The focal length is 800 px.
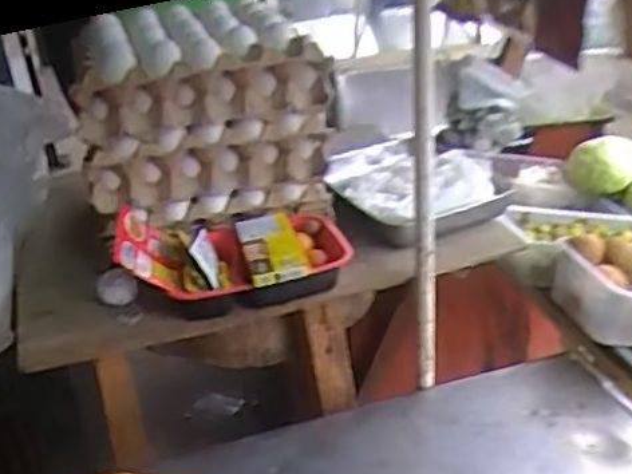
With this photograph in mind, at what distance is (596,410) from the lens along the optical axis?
0.926 m

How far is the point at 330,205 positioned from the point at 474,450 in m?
0.339

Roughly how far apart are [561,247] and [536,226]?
0.310ft

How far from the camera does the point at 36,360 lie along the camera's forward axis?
0.850m

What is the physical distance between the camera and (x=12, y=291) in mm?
990

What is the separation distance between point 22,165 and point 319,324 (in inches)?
18.24

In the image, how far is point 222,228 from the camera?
0.979 m

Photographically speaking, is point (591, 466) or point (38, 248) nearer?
point (591, 466)

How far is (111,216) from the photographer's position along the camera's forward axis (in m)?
0.966

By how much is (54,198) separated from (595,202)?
32.68 inches

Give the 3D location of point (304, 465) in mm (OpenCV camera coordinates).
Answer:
(-13, 254, 887)

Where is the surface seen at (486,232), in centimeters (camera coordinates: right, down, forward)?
(21.8, -0.6, 102.0)

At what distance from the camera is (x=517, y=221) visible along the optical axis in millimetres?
1157

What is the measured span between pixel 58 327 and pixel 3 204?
191 mm

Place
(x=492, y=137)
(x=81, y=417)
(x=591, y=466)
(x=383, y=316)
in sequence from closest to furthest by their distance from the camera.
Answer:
(x=591, y=466) < (x=383, y=316) < (x=81, y=417) < (x=492, y=137)

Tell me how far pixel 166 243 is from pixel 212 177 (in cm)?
13.7

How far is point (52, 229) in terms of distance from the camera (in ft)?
3.672

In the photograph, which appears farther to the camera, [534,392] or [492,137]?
[492,137]

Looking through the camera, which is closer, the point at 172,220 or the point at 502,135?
the point at 172,220

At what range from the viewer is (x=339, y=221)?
0.981m

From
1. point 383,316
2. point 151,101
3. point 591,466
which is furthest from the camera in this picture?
point 383,316

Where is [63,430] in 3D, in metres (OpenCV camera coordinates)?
(-0.411, 0.315, 1.305)

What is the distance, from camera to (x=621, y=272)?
1.001 metres
